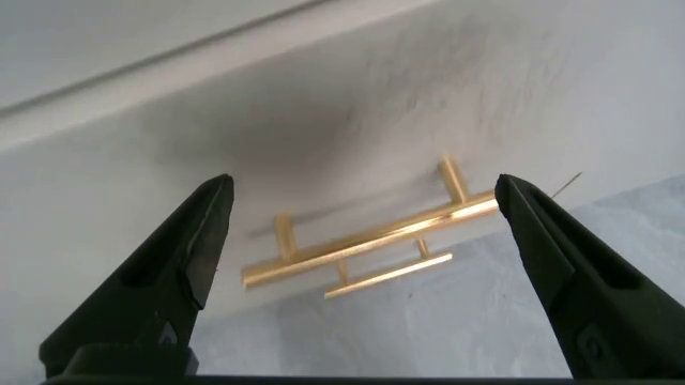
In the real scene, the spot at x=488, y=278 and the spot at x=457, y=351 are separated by 0.134 m, point to point.
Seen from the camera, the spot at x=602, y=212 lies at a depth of 0.610 m.
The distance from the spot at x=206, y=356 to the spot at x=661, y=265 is 0.811 m.
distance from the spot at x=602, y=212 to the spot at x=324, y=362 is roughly 0.556 m
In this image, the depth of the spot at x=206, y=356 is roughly 0.655 m.
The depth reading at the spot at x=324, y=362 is 0.608 m.
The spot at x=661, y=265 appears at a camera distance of 0.564 m.
